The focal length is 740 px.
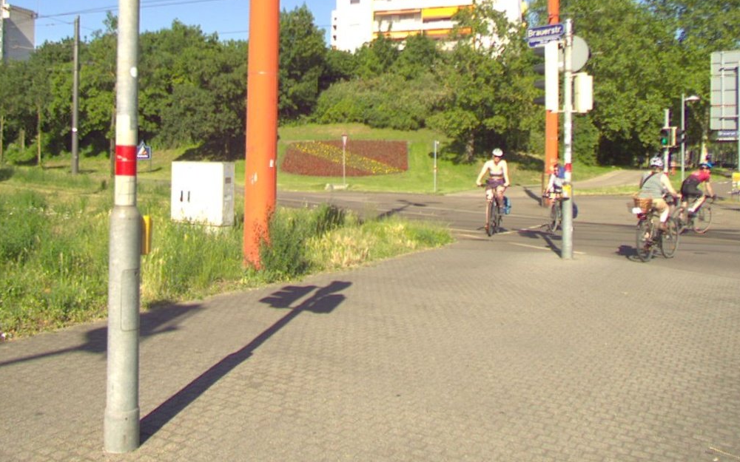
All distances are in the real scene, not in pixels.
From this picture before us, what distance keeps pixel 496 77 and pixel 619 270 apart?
41.5 meters

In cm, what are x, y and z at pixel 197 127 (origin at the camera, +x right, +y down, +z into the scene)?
(-1195, -691, 4971)

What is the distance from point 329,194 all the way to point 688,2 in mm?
68984

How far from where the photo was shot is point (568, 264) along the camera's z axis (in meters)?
11.5

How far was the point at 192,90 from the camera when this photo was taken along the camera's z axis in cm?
5116

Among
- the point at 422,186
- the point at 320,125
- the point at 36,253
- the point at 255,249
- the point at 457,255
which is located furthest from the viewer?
the point at 320,125

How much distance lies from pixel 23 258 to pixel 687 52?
242 ft

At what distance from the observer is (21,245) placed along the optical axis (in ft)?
28.0

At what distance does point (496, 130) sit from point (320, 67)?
16.6m

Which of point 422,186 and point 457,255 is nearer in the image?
point 457,255

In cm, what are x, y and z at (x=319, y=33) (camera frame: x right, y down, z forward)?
(-407, -1554, 5881)

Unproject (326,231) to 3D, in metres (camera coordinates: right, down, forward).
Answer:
(-0.71, 0.01, 11.85)

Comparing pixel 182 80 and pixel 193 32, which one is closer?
pixel 182 80

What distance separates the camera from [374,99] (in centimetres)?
5915

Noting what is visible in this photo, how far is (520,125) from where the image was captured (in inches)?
1961

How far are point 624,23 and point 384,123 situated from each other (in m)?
31.2

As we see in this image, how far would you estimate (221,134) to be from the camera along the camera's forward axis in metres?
60.7

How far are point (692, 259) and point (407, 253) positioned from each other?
4.52 meters

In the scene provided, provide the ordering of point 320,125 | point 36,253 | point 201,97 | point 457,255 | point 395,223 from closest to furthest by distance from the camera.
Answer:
point 36,253
point 457,255
point 395,223
point 201,97
point 320,125

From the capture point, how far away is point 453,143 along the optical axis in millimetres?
56768

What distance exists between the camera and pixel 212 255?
8.89 m

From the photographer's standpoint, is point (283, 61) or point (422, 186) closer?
point (422, 186)

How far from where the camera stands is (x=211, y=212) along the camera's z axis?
12.6 meters
